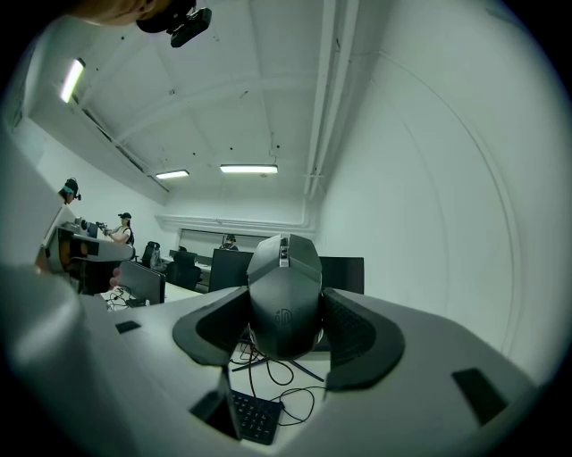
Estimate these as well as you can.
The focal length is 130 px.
[request] If you stretched a string from the surface at 374,215 straight to the surface at 231,187, how long would it be in m?
[reply] 4.04 metres
[request] What's the as-the-crow-flies distance from the surface at 231,241 to the dark grey computer mouse seen at 285,294 in m?
[reply] 3.11 metres
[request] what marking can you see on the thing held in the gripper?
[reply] there's a faint logo on its rounded back.
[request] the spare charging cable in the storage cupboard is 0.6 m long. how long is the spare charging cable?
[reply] 0.6 m
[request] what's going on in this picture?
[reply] a gripper holds a dark grey computer mouse above a white desk with a black keyboard and cables, in a white room with people working in the background.
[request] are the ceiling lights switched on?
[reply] yes, they're on
